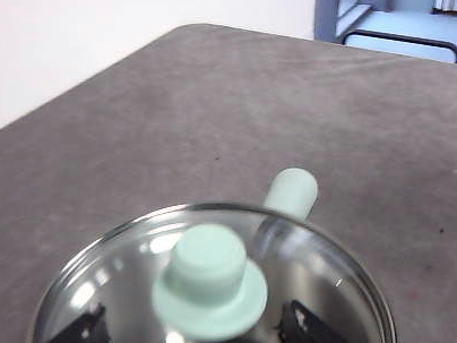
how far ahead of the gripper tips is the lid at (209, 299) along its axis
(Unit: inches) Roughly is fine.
3 inches

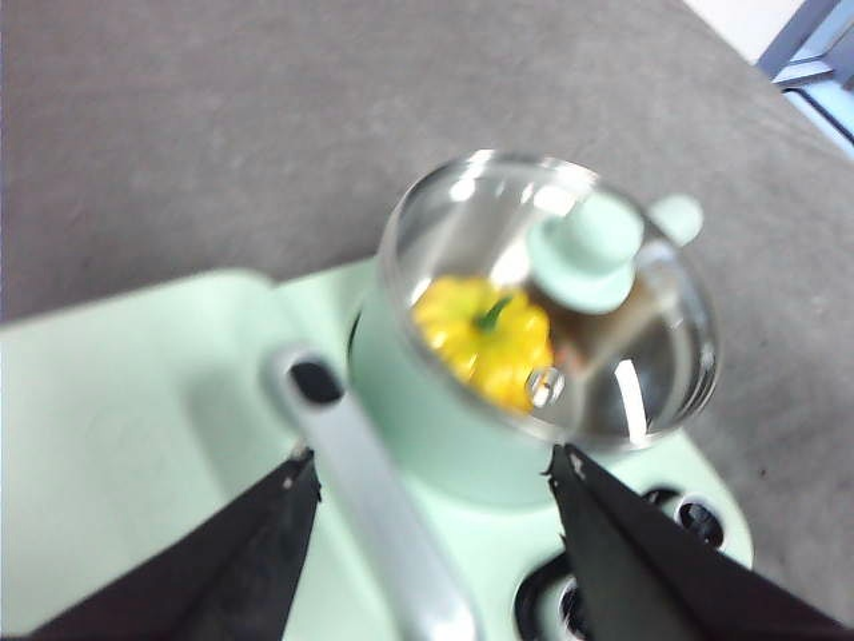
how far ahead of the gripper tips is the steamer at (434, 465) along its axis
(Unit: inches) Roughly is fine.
5 inches

